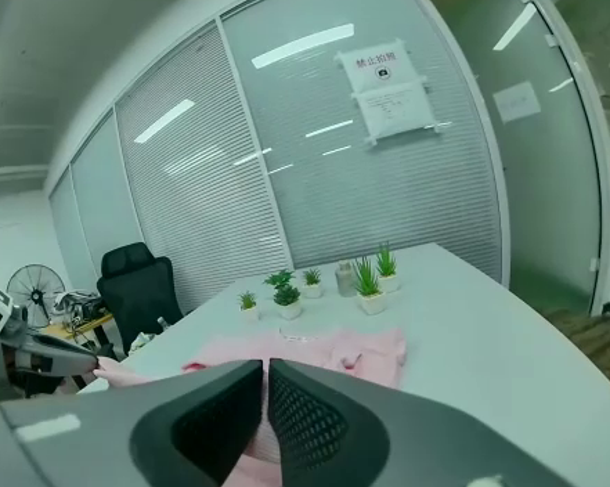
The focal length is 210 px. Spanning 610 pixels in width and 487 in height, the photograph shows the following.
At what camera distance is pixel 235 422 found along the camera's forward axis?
0.070m

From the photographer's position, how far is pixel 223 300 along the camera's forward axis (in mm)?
818

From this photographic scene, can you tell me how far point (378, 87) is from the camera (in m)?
0.856

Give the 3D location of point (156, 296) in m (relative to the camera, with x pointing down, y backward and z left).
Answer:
(0.342, -1.121, 0.954)

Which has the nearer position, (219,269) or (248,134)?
(248,134)

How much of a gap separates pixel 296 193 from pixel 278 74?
2.118 feet

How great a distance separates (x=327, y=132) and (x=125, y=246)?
4.491 ft

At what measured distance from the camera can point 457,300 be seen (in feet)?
1.376

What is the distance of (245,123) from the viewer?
1.013m

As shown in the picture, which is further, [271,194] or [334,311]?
[271,194]

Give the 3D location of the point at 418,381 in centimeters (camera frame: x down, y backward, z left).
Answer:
(19.3, -25.5, -17.1)

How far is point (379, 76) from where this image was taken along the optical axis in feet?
2.764

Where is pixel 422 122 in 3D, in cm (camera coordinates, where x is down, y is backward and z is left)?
(-54.8, -85.4, -54.7)

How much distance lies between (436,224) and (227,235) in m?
1.096

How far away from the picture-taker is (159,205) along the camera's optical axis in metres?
1.229

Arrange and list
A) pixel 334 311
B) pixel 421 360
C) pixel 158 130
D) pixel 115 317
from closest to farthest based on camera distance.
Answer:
pixel 421 360 < pixel 334 311 < pixel 115 317 < pixel 158 130

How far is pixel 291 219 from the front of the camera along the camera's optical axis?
1077 mm

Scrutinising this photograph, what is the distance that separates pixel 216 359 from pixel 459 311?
1.622 feet

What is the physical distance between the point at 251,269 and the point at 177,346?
70.3cm

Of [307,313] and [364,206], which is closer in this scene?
[307,313]

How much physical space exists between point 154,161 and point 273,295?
1.261 m

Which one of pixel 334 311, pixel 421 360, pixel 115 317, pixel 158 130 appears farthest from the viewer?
pixel 158 130

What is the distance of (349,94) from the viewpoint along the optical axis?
2.959 feet
